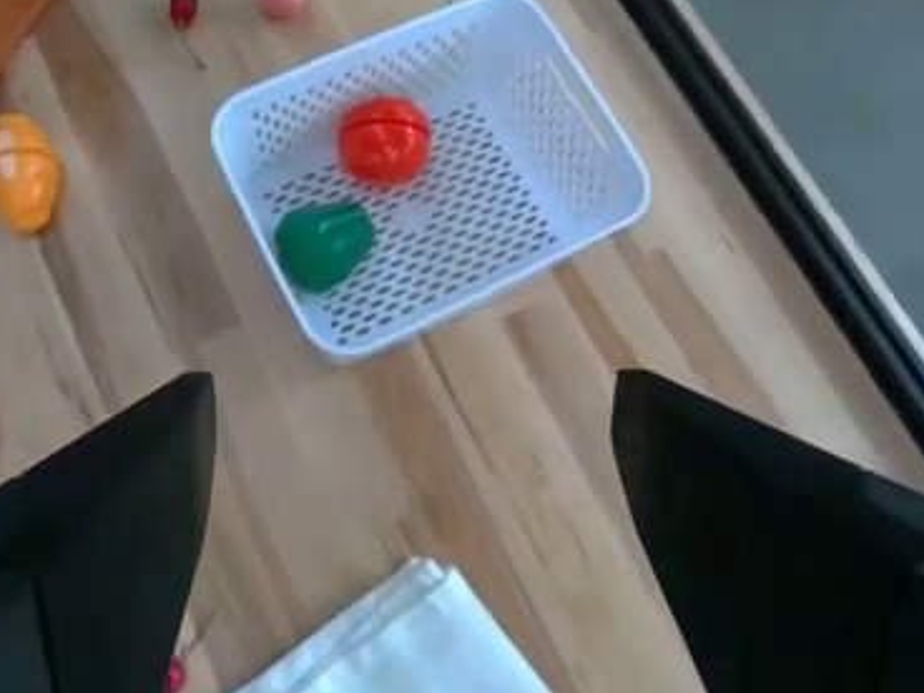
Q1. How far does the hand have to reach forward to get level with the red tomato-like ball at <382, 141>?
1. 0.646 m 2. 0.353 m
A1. 2. 0.353 m

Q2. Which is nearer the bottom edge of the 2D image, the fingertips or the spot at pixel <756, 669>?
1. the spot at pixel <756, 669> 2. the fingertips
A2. 1. the spot at pixel <756, 669>

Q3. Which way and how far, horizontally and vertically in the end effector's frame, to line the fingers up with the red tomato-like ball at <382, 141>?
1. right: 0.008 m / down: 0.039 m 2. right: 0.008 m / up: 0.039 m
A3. 1. right: 0.008 m / down: 0.039 m

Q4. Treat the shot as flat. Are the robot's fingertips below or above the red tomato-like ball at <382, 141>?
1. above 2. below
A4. 2. below

